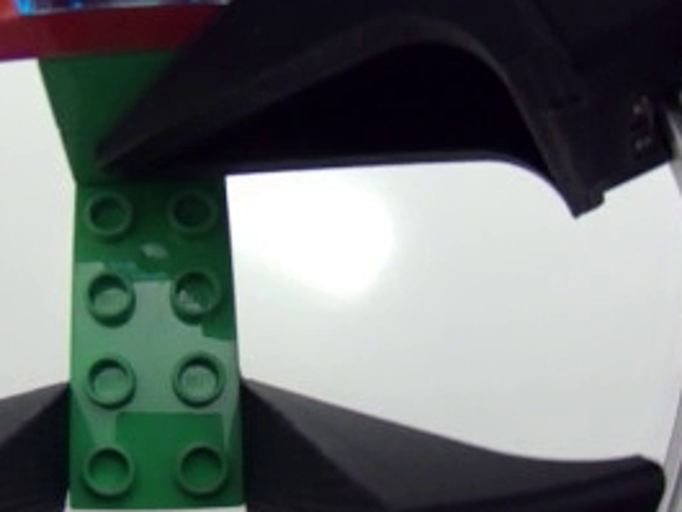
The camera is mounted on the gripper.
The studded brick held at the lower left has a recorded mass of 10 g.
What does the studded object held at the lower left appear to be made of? It appears to be made of plastic.
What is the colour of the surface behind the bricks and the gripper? White
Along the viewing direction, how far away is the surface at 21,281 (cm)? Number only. 24.9
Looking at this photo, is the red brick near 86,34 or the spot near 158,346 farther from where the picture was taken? spot near 158,346
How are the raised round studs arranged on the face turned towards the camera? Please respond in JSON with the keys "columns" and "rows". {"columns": 2, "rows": 4}
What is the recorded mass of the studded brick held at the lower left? 10 g
